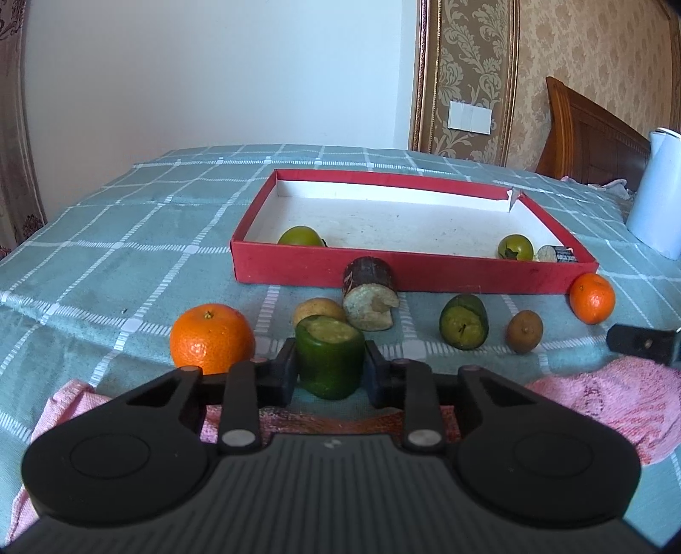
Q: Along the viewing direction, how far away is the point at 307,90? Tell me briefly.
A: From the viewpoint of this photo, the point at 307,90 is 0.802 m away.
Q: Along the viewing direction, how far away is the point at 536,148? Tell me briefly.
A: From the viewpoint of this photo, the point at 536,148 is 1.032 m away.
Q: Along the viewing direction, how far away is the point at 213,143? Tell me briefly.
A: From the viewpoint of this photo, the point at 213,143 is 0.815 m away.
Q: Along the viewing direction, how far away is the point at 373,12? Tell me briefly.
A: From the viewpoint of this photo, the point at 373,12 is 0.705 m away.
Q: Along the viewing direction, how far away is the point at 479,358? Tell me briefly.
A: From the viewpoint of this photo, the point at 479,358 is 0.171 m away.
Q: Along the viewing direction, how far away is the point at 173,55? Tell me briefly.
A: From the viewpoint of this photo, the point at 173,55 is 0.647 m away.
